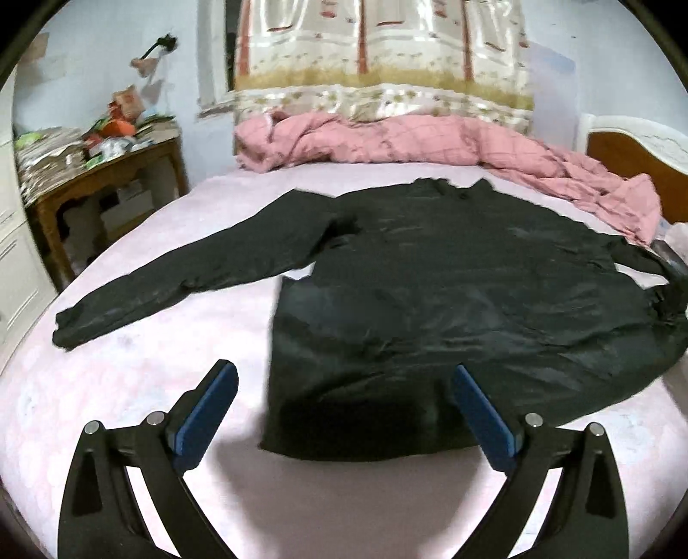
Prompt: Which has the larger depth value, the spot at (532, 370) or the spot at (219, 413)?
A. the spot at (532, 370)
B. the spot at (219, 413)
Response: A. the spot at (532, 370)

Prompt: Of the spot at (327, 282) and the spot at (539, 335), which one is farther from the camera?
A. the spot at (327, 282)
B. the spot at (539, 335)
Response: A. the spot at (327, 282)

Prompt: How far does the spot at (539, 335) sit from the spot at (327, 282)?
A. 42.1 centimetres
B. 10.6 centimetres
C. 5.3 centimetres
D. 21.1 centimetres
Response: D. 21.1 centimetres

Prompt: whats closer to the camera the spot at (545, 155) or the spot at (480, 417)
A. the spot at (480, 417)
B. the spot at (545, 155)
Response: A. the spot at (480, 417)

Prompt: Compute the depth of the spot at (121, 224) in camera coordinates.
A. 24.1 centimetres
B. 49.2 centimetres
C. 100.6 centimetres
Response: C. 100.6 centimetres

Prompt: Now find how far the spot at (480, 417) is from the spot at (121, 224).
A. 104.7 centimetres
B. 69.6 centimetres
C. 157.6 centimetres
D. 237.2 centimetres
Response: C. 157.6 centimetres

